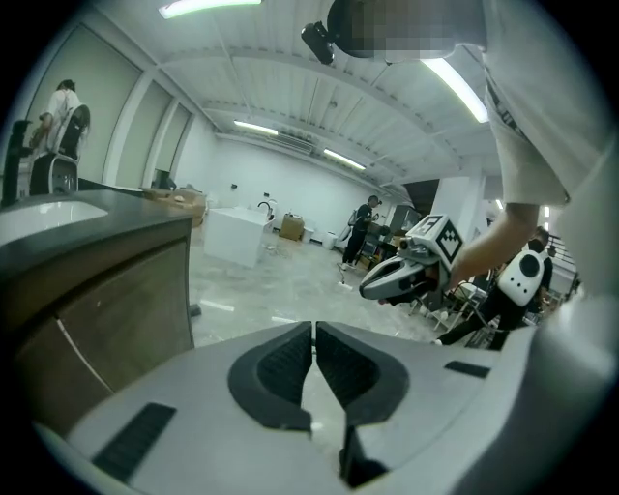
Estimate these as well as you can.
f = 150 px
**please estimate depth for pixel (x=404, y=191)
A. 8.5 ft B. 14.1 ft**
B. 14.1 ft

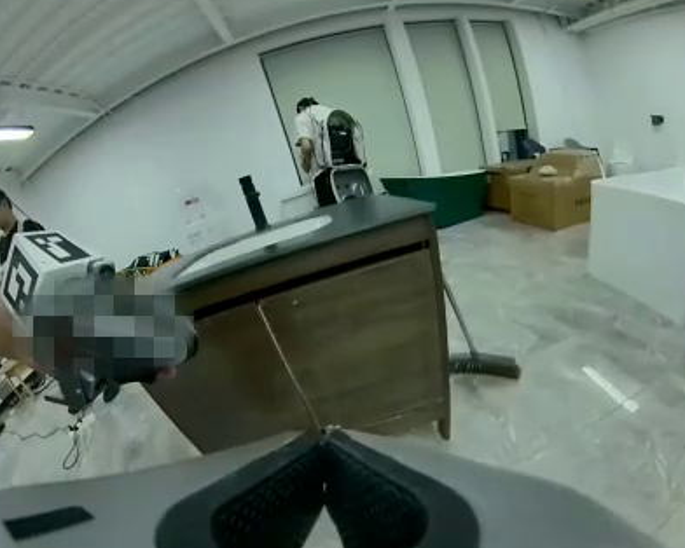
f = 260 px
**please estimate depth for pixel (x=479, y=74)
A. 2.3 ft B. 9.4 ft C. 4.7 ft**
B. 9.4 ft

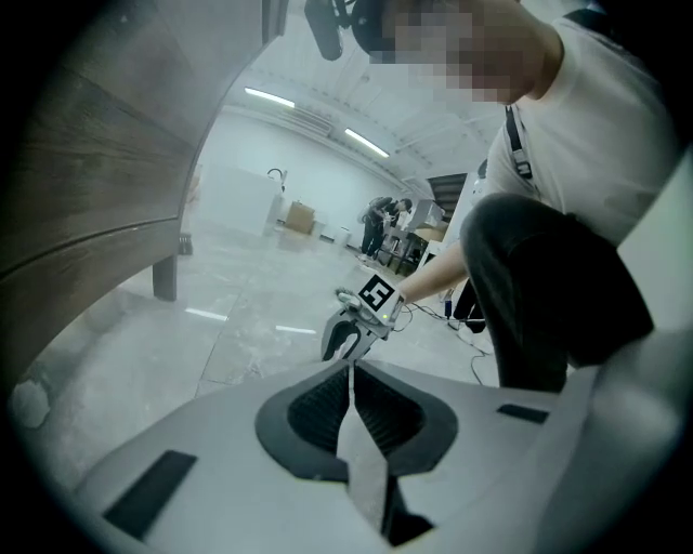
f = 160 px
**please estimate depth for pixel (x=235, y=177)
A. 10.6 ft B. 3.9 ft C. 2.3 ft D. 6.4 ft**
B. 3.9 ft

